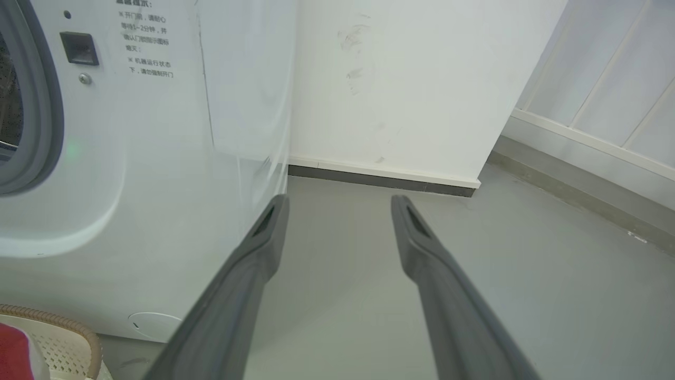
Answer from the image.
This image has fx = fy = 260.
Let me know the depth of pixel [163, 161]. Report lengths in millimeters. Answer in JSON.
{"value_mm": 219}
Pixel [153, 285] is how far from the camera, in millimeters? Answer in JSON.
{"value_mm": 328}
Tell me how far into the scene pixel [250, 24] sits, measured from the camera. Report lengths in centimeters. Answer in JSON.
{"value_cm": 27.0}
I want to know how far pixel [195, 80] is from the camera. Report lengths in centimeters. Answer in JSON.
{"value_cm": 18.2}
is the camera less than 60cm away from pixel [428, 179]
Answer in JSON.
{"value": false}
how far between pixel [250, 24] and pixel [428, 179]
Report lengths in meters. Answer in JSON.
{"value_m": 0.809}
